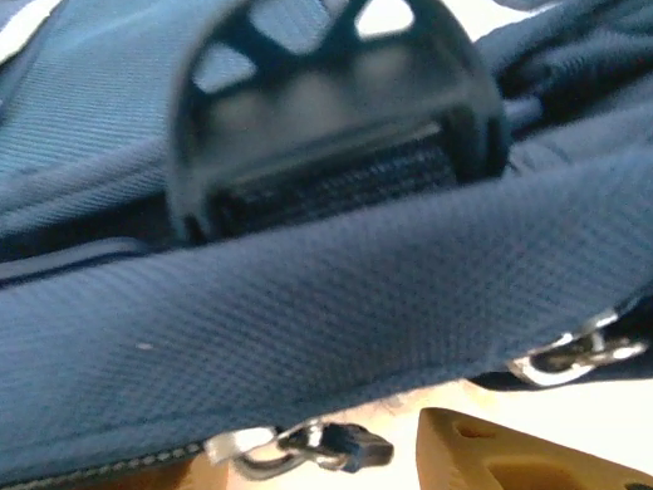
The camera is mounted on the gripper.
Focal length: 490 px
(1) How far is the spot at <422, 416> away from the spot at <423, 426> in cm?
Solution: 0.3 centimeters
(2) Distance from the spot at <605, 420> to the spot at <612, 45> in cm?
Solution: 15.4 centimeters
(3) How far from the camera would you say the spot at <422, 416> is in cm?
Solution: 8.8 centimeters
